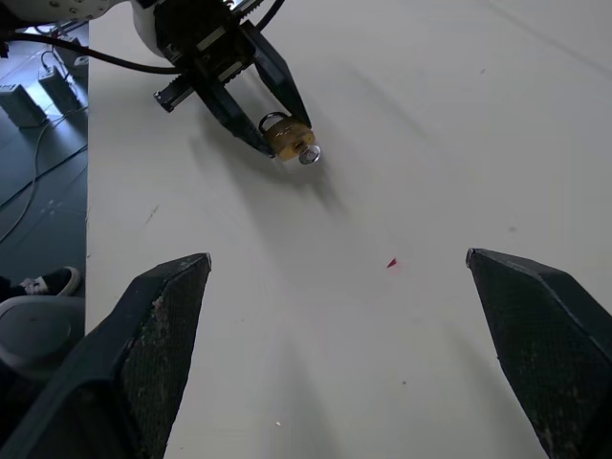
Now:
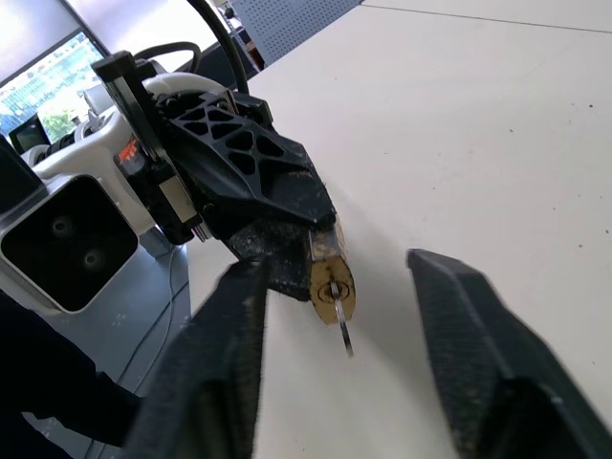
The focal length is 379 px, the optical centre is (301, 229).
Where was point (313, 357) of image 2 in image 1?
[209, 214]
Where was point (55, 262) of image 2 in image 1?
out of view
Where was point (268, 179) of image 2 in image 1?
moved
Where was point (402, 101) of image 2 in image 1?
[339, 20]
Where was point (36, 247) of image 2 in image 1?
out of view
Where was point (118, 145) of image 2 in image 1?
out of view
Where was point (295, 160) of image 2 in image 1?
moved
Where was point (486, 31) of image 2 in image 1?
out of view
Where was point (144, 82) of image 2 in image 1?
out of view
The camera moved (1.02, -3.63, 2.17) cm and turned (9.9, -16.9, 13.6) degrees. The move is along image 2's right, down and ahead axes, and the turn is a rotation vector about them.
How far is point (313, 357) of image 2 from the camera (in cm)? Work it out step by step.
Same point in image 1: (209, 214)
Lens distortion: small
With the camera's turn undone = (209, 214) rotated by (-9.9, 16.9, -13.6) degrees = (328, 288)
Disparity in y = 288 - 357 = -69 px
Pixels from centre = 288 - 229 = 59 px
Depth = (focal length * move down - pixels from centre * move ahead) / disparity = (379 * (-3.63) - 59 * 2.17) / (-69) = (-1375.77 - 128.03) / (-69) = -1503.8 / (-69) = 21.8 cm
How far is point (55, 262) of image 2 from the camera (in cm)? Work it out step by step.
Same point in image 1: out of view, so can't triangulate
Depth ~ 13.0 cm
